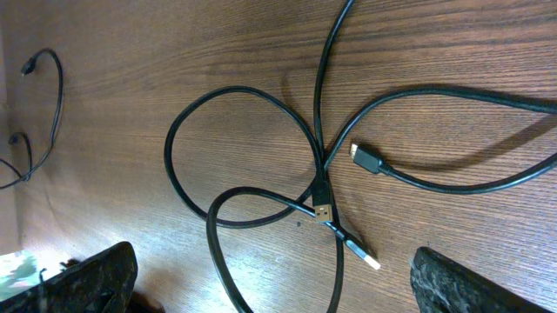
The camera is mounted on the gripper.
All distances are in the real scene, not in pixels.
the point at (346, 180) to the point at (361, 260) straight line - 66 millimetres
farther one between the point at (361, 260) and the point at (469, 170) - The point at (361, 260)
camera range to the point at (346, 180) - 229 millimetres
the point at (51, 227) vs the point at (278, 298) nearer - The point at (278, 298)
the point at (360, 22) depth - 214 millimetres
